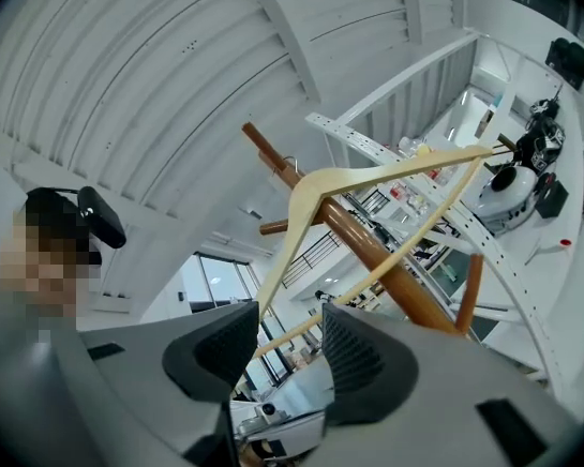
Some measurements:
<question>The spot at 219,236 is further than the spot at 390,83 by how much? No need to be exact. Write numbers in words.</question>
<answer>four hundred twenty-two centimetres</answer>
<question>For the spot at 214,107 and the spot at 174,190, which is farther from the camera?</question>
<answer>the spot at 174,190</answer>
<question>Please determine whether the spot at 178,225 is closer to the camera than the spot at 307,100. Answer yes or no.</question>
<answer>no</answer>
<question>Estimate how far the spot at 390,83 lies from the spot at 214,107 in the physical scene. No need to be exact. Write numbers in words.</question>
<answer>one hundred eighteen centimetres</answer>
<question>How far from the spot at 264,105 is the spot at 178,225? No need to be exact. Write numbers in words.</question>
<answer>one hundred forty-three centimetres</answer>
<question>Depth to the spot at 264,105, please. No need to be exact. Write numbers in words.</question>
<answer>one hundred thirteen centimetres</answer>
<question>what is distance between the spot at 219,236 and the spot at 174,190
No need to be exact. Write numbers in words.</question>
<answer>three hundred sixty centimetres</answer>
